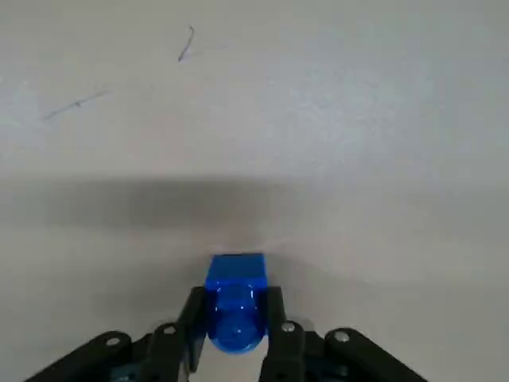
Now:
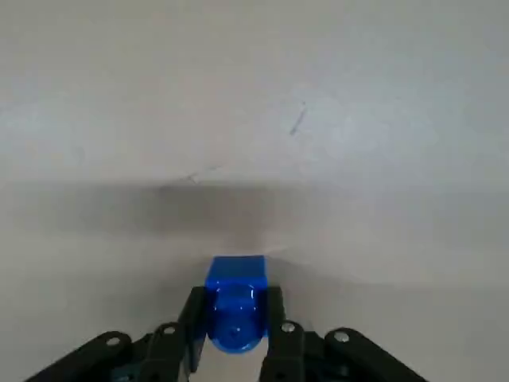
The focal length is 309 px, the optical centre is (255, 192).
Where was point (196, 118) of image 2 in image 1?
[79, 39]
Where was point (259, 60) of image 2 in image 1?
out of view
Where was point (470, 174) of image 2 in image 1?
[356, 102]
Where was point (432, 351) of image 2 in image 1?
[319, 280]
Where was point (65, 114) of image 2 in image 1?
out of view
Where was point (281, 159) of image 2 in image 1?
[167, 84]
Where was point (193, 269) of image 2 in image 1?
[81, 197]
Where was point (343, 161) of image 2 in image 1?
[230, 87]
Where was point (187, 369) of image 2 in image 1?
on the gripper
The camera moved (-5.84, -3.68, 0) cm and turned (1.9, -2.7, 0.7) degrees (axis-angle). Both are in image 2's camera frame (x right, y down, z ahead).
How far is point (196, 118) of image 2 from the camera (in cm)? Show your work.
Match in image 1: (79, 39)
Lens distortion: small
Without the rotation = (79, 39) rotated by (-1.9, 2.7, -0.7) degrees = (99, 57)
Shift in x = 99 - 196 = -97 px
Pixels from centre = 99 - 255 = -156 px
Depth = (focal length * move right - pixels from centre * move ahead) / shift = (309 * (-5.84) - (-156) * 0) / (-97) = (-1804.56 - 0) / (-97) = -1804.56 / (-97) = 18.6 cm
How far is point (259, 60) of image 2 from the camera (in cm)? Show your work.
Match in image 1: out of view, so can't triangulate
Depth by eye: about 17.9 cm
